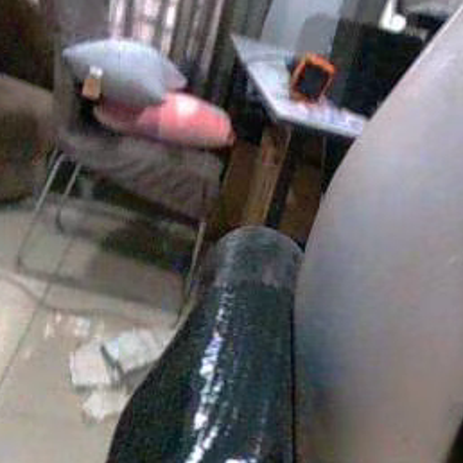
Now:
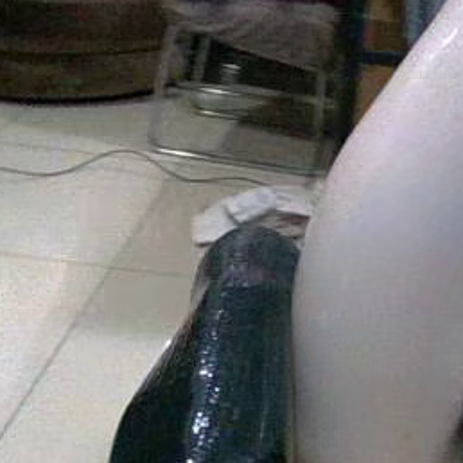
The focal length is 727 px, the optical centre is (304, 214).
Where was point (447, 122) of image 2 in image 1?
moved
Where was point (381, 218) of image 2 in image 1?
moved
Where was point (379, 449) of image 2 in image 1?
moved
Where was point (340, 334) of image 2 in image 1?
moved
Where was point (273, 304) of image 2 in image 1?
on the gripper
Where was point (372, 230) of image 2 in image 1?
moved
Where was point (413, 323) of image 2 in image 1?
moved
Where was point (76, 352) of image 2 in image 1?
out of view
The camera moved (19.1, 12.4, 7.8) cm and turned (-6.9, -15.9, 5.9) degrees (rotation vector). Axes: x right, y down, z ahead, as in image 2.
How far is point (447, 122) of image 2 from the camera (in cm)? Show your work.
In image 1: it moved, so can't triangulate
Estimated depth ≈ 6.3 cm
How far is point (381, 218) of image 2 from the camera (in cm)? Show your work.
In image 1: it moved, so can't triangulate
Estimated depth ≈ 6.5 cm
